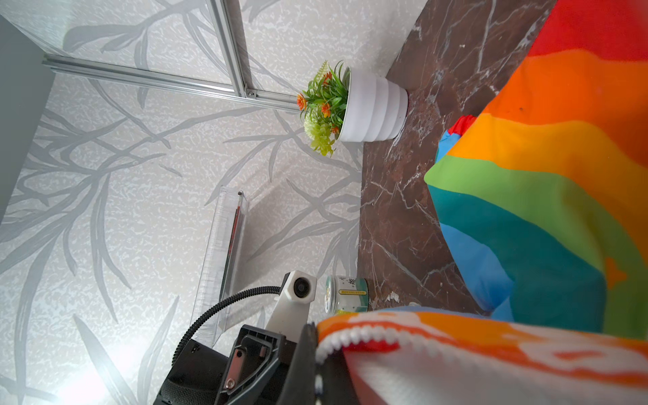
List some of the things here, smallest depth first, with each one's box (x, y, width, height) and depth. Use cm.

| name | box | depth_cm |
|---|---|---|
| white flower pot | [338, 68, 70, 74] | 40.1 |
| green and white tin | [325, 276, 44, 39] | 50.1 |

